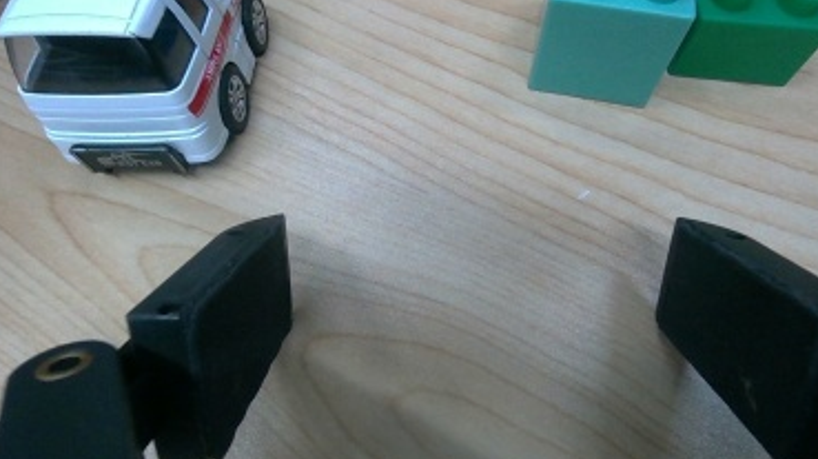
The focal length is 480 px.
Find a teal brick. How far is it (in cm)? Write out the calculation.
Location: (619, 16)
Edges: (544, 14), (684, 37)
Span in the image = sqrt((684 - 544)^2 + (37 - 14)^2) = 142 px
Physical span: about 3.2 cm
Depth = focal length * physical span / span in the image = 480 * 3.2 / 142 = 10.8 cm
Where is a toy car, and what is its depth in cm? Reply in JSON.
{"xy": [131, 32], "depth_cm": 9.0}
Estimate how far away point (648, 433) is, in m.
0.091
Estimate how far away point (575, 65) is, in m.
0.121
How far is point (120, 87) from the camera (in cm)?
9.8
